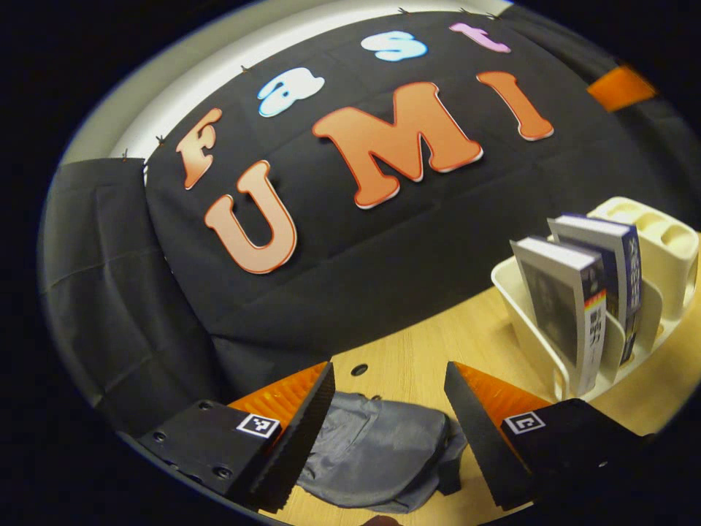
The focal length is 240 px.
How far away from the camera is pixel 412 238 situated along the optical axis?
61.2 cm

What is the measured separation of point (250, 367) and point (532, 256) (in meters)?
1.050

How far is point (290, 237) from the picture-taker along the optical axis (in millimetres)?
661

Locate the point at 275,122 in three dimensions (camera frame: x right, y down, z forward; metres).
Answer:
(-0.250, -0.487, 0.574)

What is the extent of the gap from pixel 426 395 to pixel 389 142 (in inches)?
26.55

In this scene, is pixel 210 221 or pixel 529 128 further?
pixel 210 221

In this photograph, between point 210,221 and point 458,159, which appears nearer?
point 458,159

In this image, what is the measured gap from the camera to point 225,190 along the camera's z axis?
0.668 metres

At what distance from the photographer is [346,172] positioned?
1.873ft

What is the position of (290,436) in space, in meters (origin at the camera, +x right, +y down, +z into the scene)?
(-0.028, 0.078, 0.067)

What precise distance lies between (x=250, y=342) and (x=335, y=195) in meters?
0.700

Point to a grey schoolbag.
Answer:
[379, 453]

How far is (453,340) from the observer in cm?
50.7

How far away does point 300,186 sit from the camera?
605 mm

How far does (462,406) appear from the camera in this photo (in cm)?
9.6

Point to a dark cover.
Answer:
[561,307]

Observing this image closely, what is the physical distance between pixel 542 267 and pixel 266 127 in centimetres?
79.1

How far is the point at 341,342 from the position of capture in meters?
0.760

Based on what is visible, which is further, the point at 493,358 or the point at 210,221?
the point at 210,221

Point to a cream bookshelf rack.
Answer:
[527, 333]

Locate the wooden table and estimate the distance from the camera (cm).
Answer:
(444, 343), 51.5 cm
